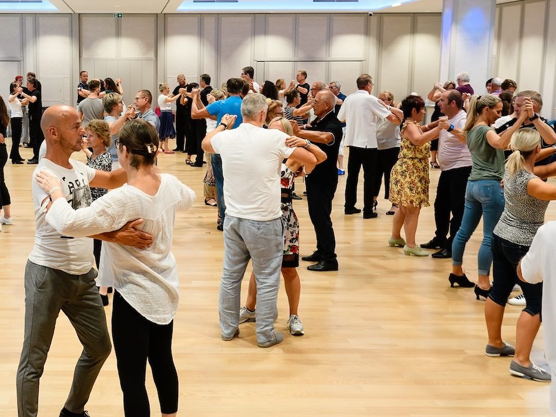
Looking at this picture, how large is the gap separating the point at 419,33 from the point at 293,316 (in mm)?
19364

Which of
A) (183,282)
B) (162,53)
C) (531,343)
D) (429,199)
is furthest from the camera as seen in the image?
(162,53)

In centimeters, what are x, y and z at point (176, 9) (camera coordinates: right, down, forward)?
(-260, -502, 2134)

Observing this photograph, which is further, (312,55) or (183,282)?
(312,55)

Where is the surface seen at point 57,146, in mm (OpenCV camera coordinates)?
(-922, -264, 3449)

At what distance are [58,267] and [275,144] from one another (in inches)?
83.4

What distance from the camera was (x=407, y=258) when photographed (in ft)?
27.6

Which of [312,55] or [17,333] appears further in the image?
[312,55]

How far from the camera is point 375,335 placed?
233 inches

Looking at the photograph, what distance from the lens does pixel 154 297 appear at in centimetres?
324

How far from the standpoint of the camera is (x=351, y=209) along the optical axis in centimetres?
1100

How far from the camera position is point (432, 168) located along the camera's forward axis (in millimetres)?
16493

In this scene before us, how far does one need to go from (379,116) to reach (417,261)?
1773mm

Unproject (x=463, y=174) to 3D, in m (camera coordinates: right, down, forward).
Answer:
(1.58, -0.30, 8.03)

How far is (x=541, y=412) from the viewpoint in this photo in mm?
4703

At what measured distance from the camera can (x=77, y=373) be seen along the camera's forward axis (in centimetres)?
379

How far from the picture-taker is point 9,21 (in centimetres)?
2191

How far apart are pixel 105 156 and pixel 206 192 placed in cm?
523

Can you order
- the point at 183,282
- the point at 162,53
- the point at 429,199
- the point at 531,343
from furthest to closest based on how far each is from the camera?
the point at 162,53, the point at 429,199, the point at 183,282, the point at 531,343

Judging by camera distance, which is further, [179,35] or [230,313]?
[179,35]

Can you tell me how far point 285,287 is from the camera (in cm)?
602

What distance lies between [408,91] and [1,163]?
1673 cm

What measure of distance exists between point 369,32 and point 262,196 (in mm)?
19435
